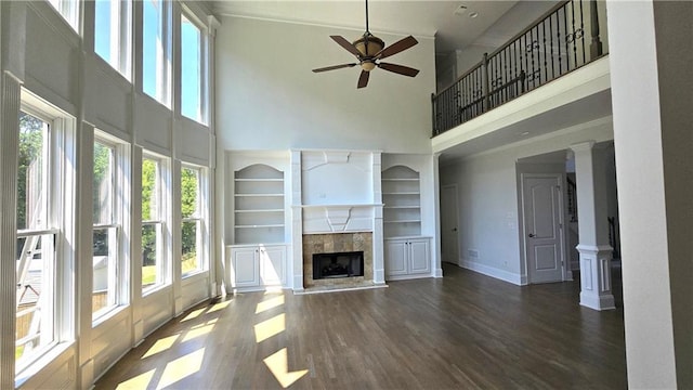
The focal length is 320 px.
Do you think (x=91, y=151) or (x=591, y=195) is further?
(x=591, y=195)

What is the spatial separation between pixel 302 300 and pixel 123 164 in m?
3.24

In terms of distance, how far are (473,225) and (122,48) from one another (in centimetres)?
694

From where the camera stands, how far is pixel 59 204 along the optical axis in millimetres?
2604

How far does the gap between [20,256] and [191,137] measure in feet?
10.1

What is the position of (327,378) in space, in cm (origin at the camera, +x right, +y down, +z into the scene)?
(-17, 163, 281)

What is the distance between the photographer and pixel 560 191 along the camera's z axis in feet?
20.5

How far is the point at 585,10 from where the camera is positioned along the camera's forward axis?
5578 millimetres

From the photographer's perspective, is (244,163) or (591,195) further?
(244,163)

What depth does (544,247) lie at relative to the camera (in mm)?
6059

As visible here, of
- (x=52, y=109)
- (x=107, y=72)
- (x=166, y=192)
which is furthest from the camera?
(x=166, y=192)

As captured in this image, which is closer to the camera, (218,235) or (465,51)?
(218,235)

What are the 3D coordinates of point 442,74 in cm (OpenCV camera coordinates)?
(253, -319, 836)

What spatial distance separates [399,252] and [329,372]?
388 cm

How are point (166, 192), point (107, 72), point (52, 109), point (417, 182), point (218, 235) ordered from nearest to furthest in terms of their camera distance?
1. point (52, 109)
2. point (107, 72)
3. point (166, 192)
4. point (218, 235)
5. point (417, 182)

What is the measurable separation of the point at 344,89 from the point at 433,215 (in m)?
3.19

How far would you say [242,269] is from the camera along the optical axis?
5848mm

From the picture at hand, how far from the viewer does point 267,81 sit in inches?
238

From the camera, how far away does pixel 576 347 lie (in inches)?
130

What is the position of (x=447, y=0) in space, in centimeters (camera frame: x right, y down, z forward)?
(187, -358, 583)

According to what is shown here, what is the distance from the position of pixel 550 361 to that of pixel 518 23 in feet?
22.2

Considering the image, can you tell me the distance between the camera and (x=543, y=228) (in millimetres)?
6082

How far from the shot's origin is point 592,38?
314 cm
